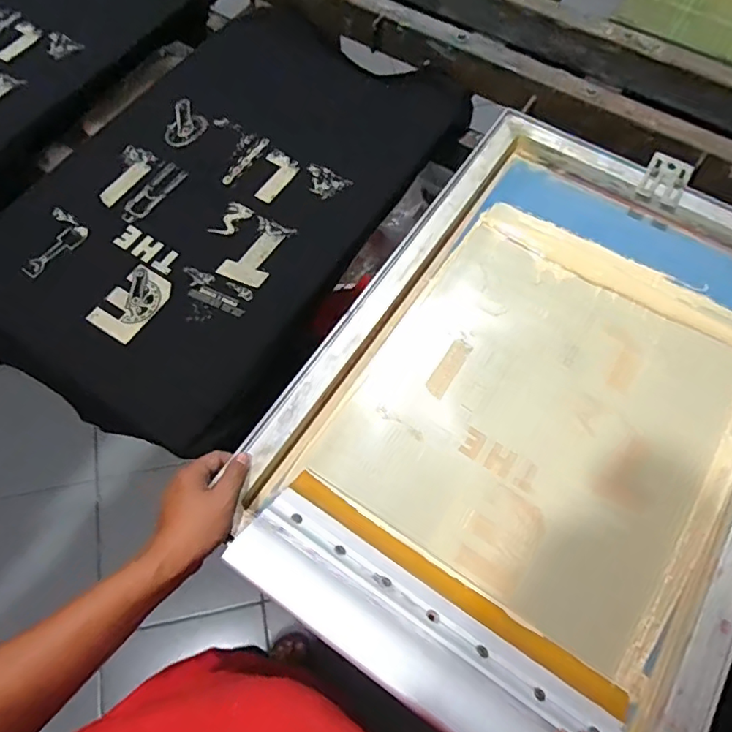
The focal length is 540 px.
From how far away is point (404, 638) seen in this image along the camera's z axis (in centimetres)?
43.3

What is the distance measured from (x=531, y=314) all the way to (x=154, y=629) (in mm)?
1051

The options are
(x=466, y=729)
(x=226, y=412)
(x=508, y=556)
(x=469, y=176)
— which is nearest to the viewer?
(x=466, y=729)

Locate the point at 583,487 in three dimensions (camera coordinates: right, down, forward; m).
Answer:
(0.219, 0.124, 0.551)

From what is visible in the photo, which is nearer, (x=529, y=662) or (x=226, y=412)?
(x=529, y=662)

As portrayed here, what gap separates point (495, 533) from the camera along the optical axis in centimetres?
52.7

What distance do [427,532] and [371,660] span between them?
14.1cm

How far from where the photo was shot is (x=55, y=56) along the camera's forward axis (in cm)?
79.4

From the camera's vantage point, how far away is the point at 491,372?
0.61m

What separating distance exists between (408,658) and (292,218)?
0.51m

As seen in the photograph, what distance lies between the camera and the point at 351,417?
576 mm

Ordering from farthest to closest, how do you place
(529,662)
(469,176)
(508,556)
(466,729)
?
1. (469,176)
2. (508,556)
3. (529,662)
4. (466,729)

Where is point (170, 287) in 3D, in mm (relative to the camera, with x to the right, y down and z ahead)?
(-234, -93, 637)

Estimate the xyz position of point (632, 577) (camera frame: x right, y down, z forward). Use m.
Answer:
(0.254, 0.203, 0.520)

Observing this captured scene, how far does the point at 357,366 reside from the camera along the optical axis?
23.68 inches

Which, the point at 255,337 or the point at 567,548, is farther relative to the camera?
the point at 255,337

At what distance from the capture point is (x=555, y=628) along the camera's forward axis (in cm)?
49.3

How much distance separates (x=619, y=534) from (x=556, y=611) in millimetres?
100

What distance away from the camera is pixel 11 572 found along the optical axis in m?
1.35

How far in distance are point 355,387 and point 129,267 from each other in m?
0.32

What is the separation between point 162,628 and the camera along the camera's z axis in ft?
3.81

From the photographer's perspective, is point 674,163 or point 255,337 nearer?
point 255,337

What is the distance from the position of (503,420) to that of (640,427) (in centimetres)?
14.3
